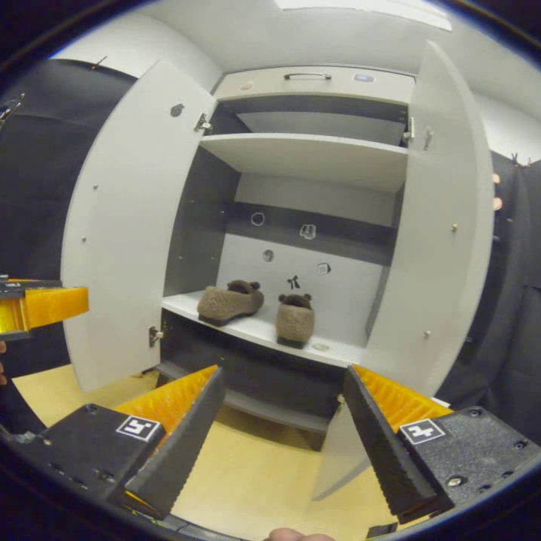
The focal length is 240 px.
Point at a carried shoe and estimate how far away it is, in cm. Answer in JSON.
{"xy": [294, 312], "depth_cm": 41.9}
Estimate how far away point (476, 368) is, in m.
0.69
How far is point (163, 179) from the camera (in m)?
0.41
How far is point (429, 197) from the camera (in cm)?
22.3
